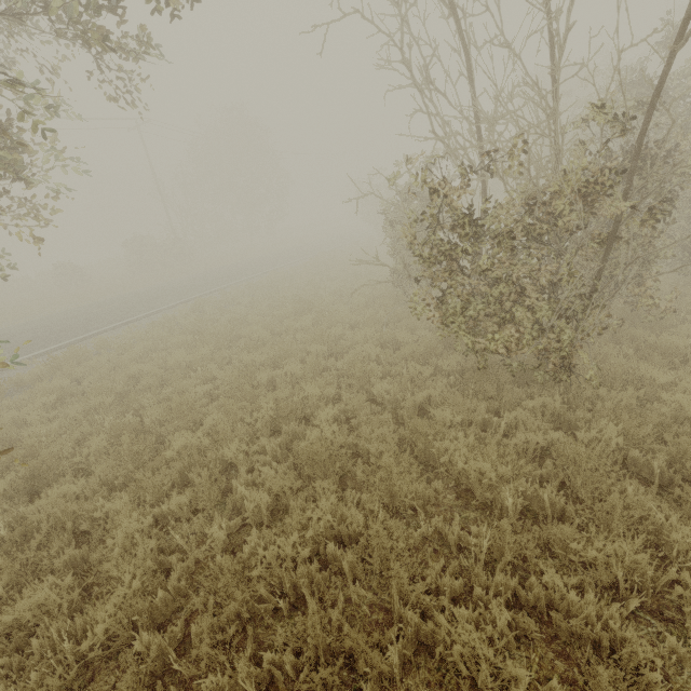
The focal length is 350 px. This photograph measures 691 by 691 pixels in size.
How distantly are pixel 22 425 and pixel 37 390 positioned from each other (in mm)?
1170

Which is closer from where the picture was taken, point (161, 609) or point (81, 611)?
point (161, 609)

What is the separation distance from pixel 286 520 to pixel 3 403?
28.5ft

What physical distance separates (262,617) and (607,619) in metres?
3.08

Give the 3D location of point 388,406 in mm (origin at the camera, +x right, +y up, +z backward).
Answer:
(800, -1145, -6484)

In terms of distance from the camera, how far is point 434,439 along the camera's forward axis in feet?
17.0

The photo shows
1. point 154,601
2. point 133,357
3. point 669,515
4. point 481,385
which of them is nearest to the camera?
point 154,601

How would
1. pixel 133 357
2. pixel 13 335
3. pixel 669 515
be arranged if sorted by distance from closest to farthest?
pixel 669 515
pixel 133 357
pixel 13 335

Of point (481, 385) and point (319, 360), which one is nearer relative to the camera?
point (481, 385)

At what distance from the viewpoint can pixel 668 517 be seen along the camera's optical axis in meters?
3.65

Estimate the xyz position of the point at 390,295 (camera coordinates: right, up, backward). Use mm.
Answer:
(1527, 1711, -11773)

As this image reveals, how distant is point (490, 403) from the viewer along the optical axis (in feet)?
19.8

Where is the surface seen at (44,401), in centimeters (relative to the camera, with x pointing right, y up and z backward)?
(-674, -125, -775)

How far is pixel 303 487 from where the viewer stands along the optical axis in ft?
16.3

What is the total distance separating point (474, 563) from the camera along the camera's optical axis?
3680 millimetres

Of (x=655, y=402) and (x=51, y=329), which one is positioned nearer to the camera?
(x=655, y=402)

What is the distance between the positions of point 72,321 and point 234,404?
1367 centimetres

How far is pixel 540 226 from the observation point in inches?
191

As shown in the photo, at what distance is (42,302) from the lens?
2275 centimetres

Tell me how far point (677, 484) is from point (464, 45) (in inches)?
285

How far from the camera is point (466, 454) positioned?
4246mm

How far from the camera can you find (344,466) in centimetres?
525
